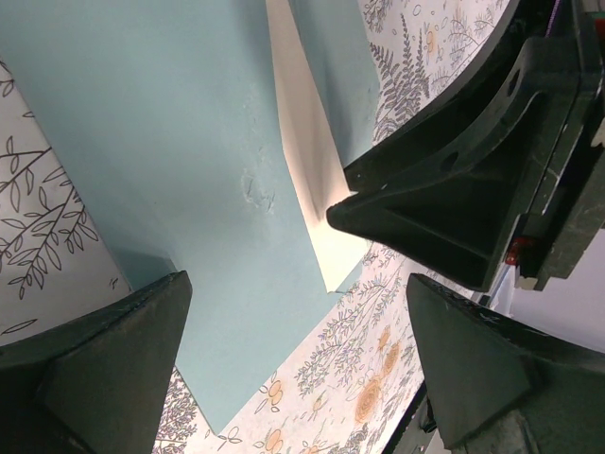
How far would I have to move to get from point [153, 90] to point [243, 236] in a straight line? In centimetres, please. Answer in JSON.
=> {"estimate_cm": 7.0}
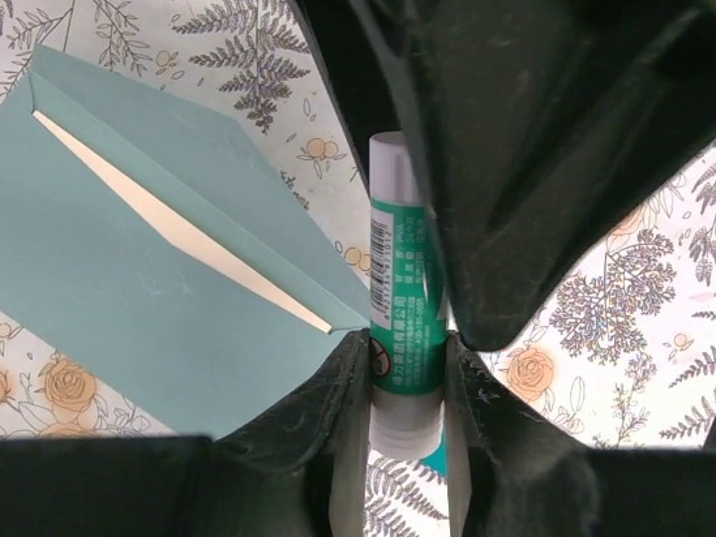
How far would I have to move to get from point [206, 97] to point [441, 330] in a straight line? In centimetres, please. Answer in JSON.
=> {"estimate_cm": 22.5}
